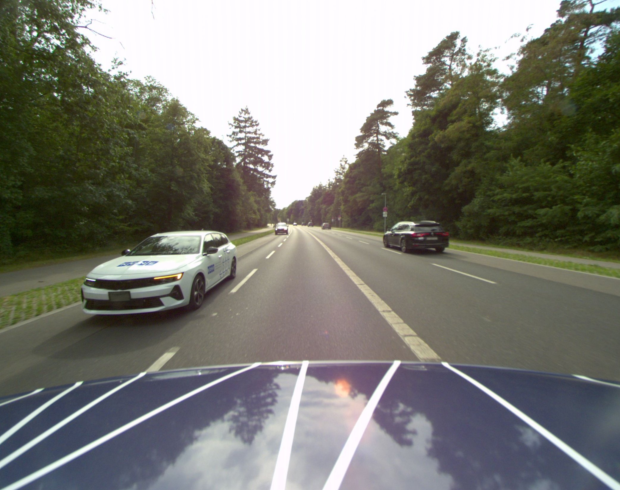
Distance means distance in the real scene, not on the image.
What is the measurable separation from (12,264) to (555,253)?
82.1 feet

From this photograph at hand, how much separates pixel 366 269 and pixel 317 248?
7174 mm

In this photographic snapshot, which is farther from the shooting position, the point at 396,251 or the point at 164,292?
the point at 396,251

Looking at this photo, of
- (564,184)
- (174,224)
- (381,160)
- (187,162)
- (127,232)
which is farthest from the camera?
(381,160)

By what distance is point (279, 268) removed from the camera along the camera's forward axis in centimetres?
995

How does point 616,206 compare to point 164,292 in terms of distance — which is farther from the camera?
point 616,206

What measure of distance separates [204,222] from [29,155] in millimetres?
19954

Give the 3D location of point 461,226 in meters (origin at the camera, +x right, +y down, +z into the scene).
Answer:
(12.53, -1.62, 22.68)

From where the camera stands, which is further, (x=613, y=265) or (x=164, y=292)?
(x=613, y=265)

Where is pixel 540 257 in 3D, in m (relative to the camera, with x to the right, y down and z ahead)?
(10.26, 0.53, 12.31)

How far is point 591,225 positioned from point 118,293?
19.0 meters

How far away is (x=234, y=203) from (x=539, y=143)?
31228 mm

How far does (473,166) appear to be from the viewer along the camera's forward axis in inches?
796

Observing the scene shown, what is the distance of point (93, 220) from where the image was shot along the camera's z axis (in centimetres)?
1872

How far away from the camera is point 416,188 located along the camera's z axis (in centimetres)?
2897

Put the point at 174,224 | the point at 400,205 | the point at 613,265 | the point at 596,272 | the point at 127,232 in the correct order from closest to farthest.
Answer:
the point at 596,272, the point at 613,265, the point at 174,224, the point at 127,232, the point at 400,205

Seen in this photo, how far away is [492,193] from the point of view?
18.0 metres

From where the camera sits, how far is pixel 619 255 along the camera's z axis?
40.2ft

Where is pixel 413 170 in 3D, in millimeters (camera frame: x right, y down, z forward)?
(9554, -6945, 24759)

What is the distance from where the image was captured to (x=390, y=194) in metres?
43.3

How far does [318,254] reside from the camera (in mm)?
13855

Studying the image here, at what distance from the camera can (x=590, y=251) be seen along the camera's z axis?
13.2 m

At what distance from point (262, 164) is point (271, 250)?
46.0 meters
